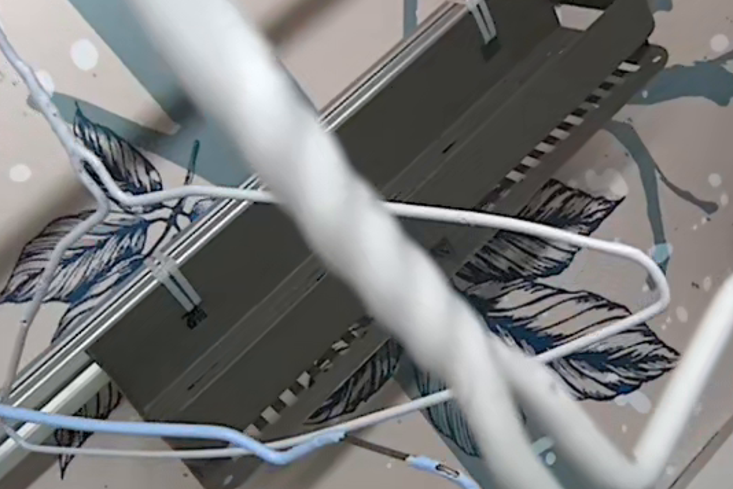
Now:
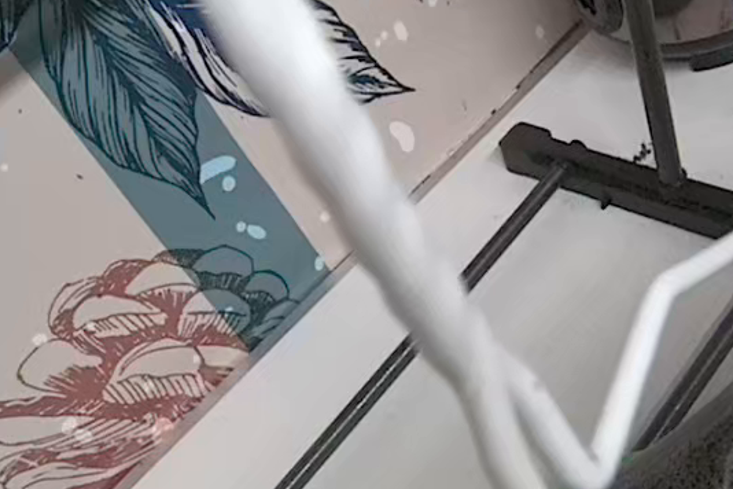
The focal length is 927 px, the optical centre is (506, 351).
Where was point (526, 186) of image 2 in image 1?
out of view
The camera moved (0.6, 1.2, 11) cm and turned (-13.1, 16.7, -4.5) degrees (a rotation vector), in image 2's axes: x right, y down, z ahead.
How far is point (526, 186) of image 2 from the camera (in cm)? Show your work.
Match in image 1: out of view, so can't triangulate
Estimated depth ≈ 70.3 cm
